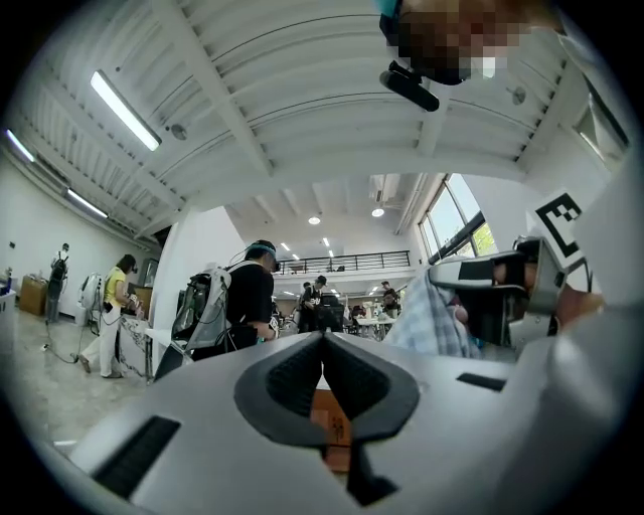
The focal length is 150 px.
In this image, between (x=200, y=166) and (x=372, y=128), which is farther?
(x=200, y=166)

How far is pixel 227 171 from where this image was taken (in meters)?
1.801

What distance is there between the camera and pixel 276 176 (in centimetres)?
177.6

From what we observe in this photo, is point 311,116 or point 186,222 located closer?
point 311,116

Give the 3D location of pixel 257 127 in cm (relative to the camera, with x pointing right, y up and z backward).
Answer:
(-69.7, 141.3, -129.5)

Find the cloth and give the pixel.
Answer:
(432, 324)

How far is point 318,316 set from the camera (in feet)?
7.913

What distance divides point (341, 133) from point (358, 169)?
1.498ft

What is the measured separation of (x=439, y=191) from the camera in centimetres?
411.3

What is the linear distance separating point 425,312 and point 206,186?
9.695ft

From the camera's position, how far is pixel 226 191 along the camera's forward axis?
1954 millimetres

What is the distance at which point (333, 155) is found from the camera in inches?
65.13

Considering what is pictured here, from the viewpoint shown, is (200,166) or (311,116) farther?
(200,166)

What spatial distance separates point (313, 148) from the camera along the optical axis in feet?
5.234

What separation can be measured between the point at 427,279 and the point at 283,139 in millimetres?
1975

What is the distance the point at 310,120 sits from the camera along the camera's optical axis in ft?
4.163

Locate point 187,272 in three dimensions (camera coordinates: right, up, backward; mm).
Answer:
(-2238, -282, -2064)

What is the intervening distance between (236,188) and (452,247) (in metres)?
5.671
